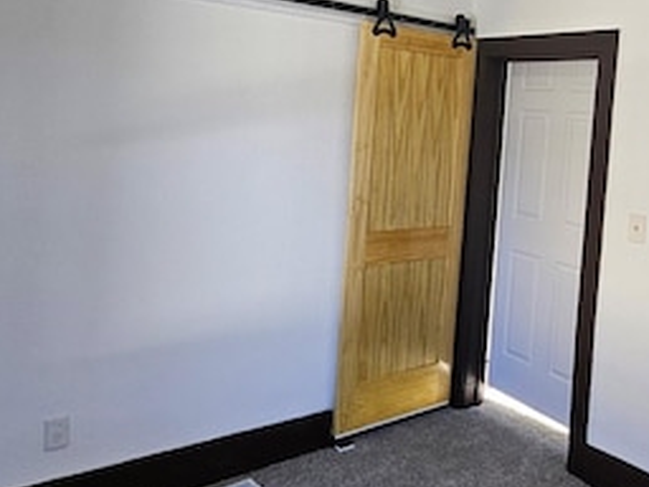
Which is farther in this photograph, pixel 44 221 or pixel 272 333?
pixel 272 333

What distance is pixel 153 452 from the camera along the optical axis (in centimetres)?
295

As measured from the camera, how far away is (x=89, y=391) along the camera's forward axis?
278 cm

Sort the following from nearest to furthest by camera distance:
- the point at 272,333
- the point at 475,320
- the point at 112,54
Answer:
the point at 112,54 < the point at 272,333 < the point at 475,320

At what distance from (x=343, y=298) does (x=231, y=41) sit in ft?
4.16

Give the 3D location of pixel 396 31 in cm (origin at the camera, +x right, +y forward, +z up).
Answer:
(36, 313, 103)

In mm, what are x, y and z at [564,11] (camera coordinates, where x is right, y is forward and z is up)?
(1135, 2929, 1098)

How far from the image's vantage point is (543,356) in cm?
365

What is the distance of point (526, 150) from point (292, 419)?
181 centimetres

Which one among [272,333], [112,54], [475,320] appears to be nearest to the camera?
[112,54]

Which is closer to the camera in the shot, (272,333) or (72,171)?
(72,171)

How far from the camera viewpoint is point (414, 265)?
3.52 meters

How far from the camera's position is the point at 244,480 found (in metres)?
3.10

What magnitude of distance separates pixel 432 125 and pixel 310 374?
52.3 inches

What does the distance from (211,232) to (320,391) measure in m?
0.97

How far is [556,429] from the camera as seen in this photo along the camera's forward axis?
11.6 ft

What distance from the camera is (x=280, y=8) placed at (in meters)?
2.85

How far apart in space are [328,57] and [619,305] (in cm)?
169

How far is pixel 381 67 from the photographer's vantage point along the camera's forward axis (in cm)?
313

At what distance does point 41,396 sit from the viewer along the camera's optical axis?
8.84 ft

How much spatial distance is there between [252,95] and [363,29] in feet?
2.05

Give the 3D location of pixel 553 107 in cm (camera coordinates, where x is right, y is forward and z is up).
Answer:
(124, 340, 73)
